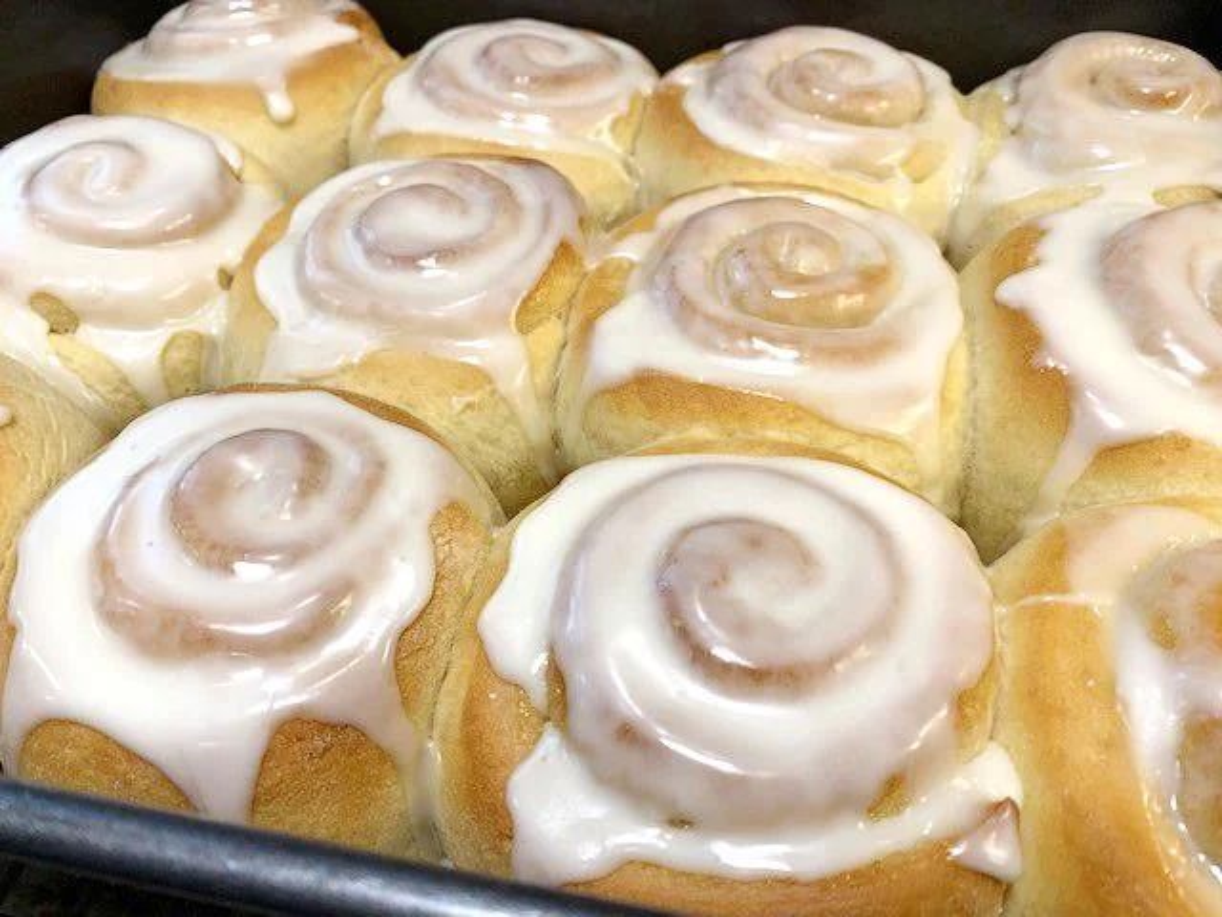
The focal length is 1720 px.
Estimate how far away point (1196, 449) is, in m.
0.284
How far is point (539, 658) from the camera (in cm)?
25.9
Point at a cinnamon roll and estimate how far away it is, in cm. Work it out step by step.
Location: (734, 696)
Opposite edges: (453, 661), (986, 730)
Span in pixels = √((986 − 453)² + (730 − 661)²) = 537 px
Physical span ≈ 7.8 cm
Distance from the camera = focal length × physical span ÷ span in pixels = 1720 × 7.8 ÷ 537 = 25.0 cm
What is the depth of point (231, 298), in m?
0.332
